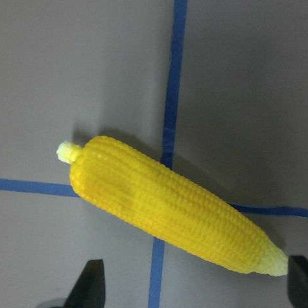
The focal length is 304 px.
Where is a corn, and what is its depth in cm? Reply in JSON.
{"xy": [169, 205], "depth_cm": 22.9}
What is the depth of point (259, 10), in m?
0.246
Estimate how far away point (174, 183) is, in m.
0.236
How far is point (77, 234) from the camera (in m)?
0.287
